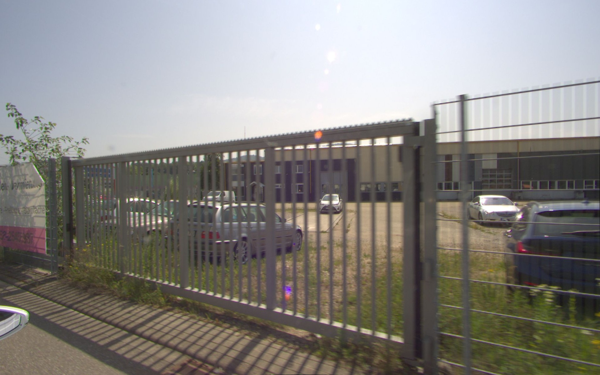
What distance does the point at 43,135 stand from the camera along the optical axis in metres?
6.87

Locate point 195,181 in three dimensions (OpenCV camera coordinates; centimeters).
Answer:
(-137, -15, 401)

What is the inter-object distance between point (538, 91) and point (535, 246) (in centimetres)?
266

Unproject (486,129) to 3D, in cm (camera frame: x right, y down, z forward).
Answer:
(123, -40, 202)

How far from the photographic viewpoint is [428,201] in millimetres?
2515

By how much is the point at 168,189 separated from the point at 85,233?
264cm

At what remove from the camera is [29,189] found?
619 cm

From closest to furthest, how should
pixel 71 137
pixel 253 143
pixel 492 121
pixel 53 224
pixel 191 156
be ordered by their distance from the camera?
1. pixel 492 121
2. pixel 253 143
3. pixel 191 156
4. pixel 53 224
5. pixel 71 137

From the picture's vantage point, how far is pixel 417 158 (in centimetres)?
257

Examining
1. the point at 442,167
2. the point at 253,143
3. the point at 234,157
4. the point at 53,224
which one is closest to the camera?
the point at 442,167

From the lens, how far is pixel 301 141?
315 centimetres

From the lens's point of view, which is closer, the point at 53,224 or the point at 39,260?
the point at 53,224

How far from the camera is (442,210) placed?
2220 mm

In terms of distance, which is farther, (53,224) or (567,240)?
(53,224)

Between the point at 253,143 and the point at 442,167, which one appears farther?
the point at 253,143

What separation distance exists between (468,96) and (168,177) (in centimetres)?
379

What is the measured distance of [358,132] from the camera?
285 cm

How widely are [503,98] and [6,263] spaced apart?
30.1ft

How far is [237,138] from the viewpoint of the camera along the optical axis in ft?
11.4

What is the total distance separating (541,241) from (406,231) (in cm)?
227

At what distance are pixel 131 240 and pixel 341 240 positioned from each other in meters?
8.38

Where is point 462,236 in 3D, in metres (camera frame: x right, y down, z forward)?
(6.77, 1.73, 12.83)

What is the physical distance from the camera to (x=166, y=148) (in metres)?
4.29
